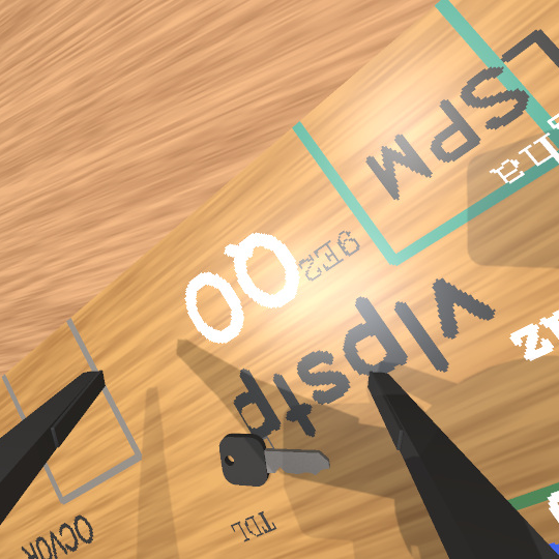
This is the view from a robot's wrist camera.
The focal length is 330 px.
The camera sees the key at pixel <264, 460> at a depth of 12.2 cm.
The alignment correction needed for the key at pixel <264, 460> in the gripper's frame is 0.9 cm to the right and 4.1 cm down.
The approach-axis offset between the TCP and the surface at <107, 305> is 4.8 cm.
The surface at <219, 541> sits 8.3 cm from the gripper's fingertips.
To touch the surface at <525, 135>, the robot must shift its gripper 8.4 cm to the right, 7.1 cm up and 1.6 cm forward.
